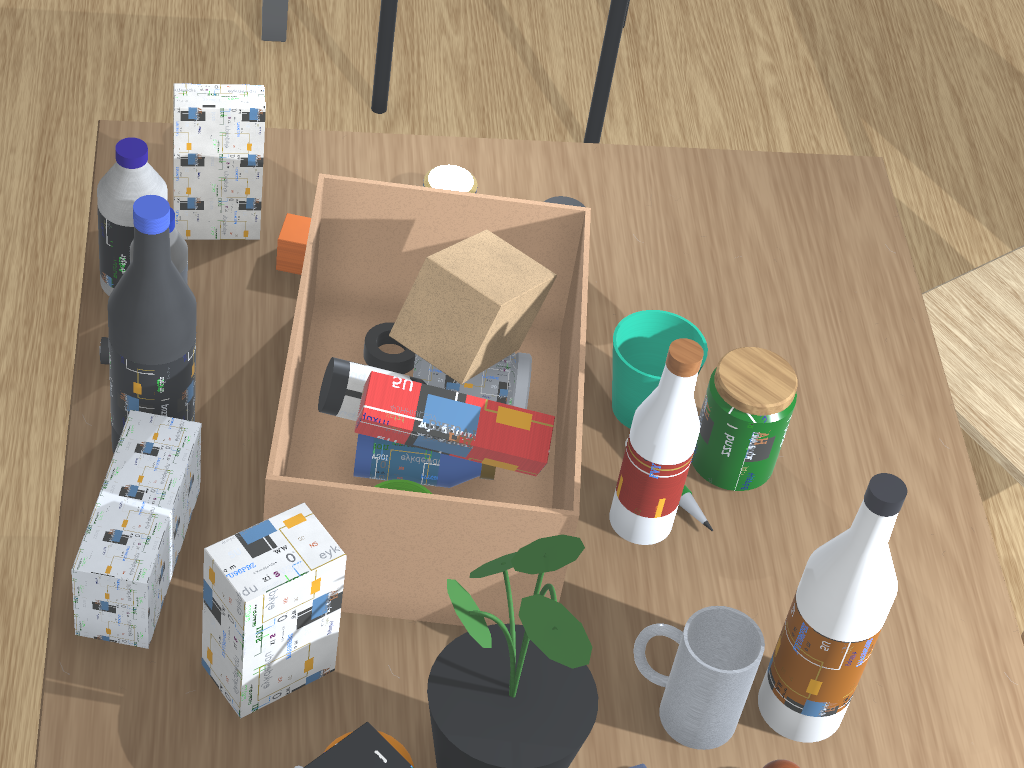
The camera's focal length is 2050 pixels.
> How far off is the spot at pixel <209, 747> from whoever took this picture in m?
1.70 metres
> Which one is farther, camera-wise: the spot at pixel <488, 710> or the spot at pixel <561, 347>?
the spot at pixel <561, 347>
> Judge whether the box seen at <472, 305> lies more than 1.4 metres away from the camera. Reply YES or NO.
YES
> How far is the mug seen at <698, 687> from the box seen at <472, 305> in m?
0.39 metres
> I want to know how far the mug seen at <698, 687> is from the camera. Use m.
1.70 metres
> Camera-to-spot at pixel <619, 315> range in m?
2.10 metres
